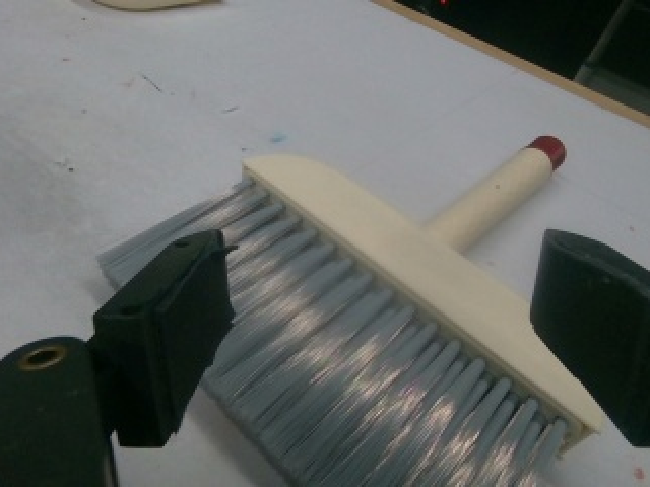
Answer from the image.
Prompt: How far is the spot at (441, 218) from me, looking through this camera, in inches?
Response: 7.8in.

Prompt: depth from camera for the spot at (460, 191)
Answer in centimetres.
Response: 24.2cm.

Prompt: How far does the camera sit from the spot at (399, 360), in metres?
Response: 0.147m.

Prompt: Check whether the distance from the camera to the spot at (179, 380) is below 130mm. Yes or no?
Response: Yes.

